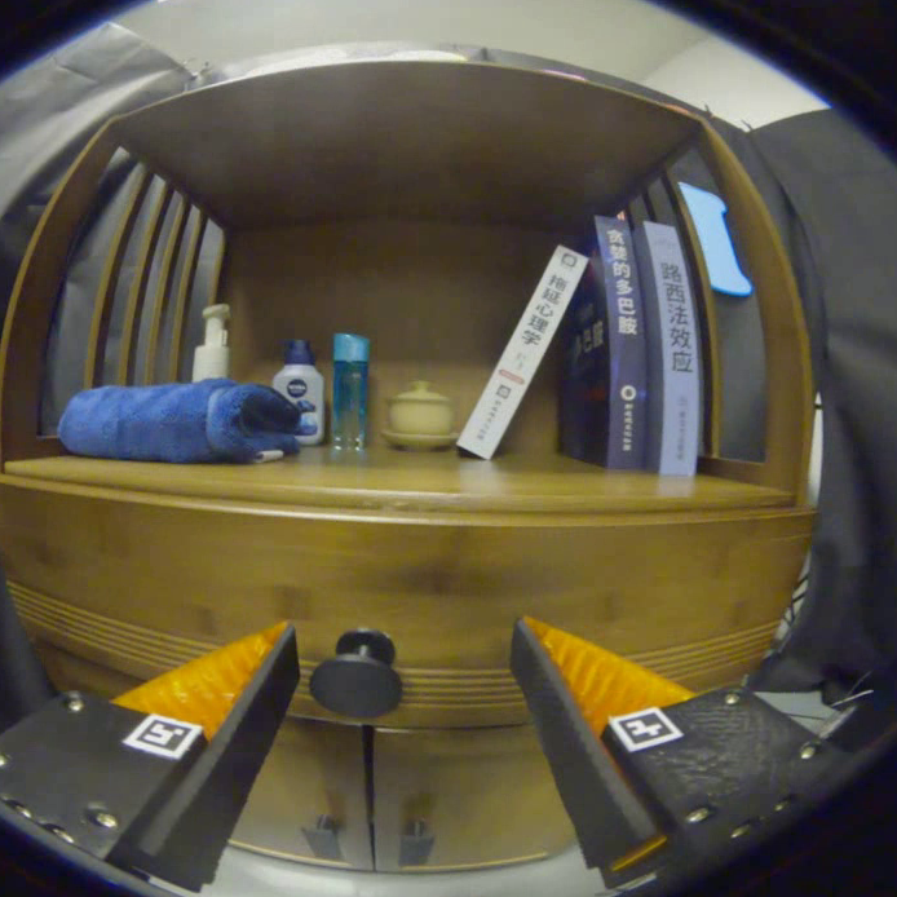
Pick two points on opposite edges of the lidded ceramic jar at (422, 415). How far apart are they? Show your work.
Real span ≈ 7.1 cm
Opposite edges: (387, 415), (455, 415)
Span in pixels = 455 - 387 = 68 px
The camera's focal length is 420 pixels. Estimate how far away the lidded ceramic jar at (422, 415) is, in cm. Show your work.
Distance from the camera = focal length * real span / span in pixels = 420 * 7.1 / 68 = 43.9 cm
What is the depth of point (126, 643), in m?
0.181
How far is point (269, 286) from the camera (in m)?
0.509
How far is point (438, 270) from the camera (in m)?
0.506
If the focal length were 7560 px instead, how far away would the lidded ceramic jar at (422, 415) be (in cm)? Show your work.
Distance from the camera = focal length * real span / span in pixels = 7560 * 7.1 / 68 = 789.4 cm
